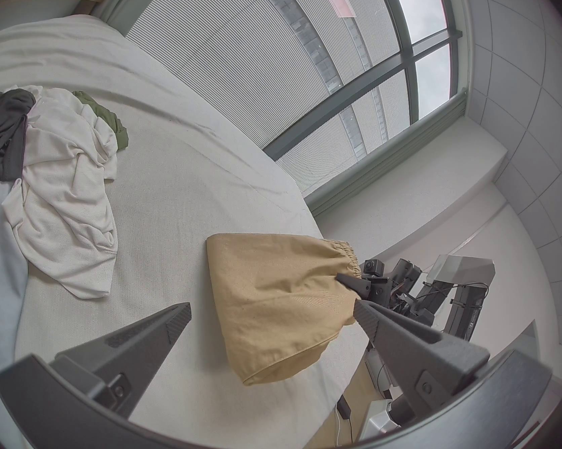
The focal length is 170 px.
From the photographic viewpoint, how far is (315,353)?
16.7 centimetres

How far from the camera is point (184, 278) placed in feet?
0.800

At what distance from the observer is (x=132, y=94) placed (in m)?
0.298

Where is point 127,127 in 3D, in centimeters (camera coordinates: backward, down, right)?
(-25.8, -20.6, -32.6)

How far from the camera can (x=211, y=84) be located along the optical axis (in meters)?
0.860

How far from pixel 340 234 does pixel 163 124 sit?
1.984m

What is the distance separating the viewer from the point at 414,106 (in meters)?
1.370

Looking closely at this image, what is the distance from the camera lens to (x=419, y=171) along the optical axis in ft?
5.577

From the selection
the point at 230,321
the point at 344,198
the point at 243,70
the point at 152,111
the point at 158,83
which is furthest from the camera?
the point at 344,198

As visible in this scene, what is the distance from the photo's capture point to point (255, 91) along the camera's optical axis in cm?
101.3

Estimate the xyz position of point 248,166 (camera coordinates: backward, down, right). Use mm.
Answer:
(-751, -262, -147)

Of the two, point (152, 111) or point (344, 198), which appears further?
point (344, 198)

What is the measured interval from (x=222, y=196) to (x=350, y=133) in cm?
150.3

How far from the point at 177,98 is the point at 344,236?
196.9 cm

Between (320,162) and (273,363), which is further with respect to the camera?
(320,162)

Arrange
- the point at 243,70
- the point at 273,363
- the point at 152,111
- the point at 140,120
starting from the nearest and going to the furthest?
the point at 273,363 < the point at 140,120 < the point at 152,111 < the point at 243,70

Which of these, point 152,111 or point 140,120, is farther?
point 152,111

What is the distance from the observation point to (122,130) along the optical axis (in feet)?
0.723

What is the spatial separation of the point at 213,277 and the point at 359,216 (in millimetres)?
2010

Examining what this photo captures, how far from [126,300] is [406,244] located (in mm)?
2489

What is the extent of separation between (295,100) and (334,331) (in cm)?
146.7

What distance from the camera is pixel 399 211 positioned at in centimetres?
174.4

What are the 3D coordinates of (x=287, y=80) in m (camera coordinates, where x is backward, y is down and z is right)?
(-1.019, -1.023, 0.064)
